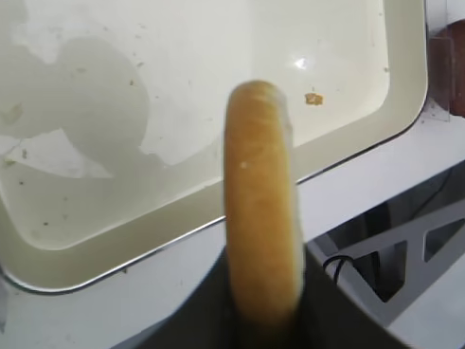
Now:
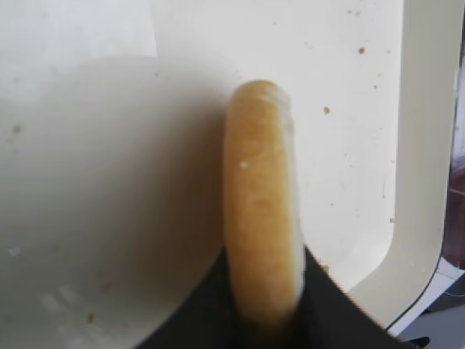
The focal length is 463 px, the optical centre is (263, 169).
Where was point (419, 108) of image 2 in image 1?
out of view
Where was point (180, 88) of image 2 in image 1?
out of view
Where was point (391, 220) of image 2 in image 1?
[386, 69]
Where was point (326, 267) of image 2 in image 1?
[322, 98]
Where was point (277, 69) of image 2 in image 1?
out of view
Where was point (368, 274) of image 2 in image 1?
[367, 115]
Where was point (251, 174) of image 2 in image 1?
moved
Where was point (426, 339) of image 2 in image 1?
out of view
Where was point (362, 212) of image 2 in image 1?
[353, 56]
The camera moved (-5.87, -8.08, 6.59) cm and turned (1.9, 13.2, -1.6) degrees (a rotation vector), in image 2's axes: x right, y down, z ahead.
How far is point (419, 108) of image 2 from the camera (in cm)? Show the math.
Match in image 1: out of view, so can't triangulate
Depth by eye ≈ 21.9 cm
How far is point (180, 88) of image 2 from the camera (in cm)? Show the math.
Match in image 1: out of view, so can't triangulate
Depth by eye ≈ 13.9 cm
